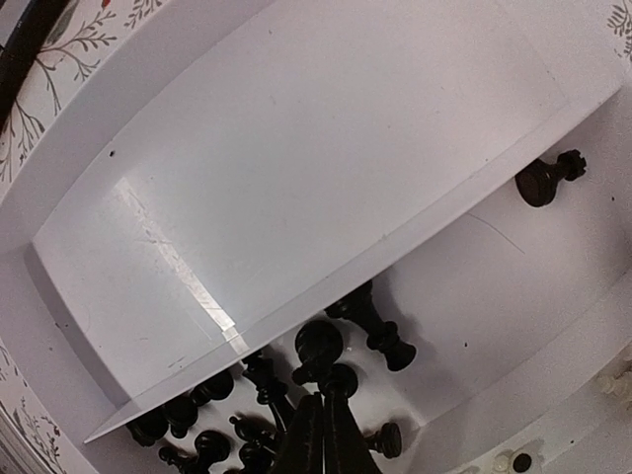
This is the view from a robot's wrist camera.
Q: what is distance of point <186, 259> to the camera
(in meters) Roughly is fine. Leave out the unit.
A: 0.13
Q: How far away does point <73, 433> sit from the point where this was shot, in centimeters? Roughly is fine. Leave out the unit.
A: 11
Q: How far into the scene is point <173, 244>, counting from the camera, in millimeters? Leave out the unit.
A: 125
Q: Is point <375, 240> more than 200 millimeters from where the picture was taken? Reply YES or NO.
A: NO.
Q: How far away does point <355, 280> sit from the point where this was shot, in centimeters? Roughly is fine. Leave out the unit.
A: 9
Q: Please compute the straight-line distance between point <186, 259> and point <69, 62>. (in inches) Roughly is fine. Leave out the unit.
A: 5
